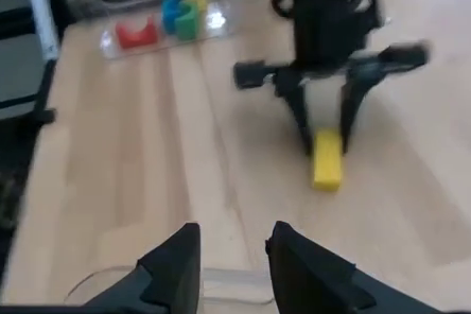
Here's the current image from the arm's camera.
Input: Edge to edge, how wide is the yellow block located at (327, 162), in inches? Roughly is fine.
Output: 1 inch, roughly.
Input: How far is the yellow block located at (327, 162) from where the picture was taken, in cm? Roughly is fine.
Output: Somewhere near 33 centimeters.
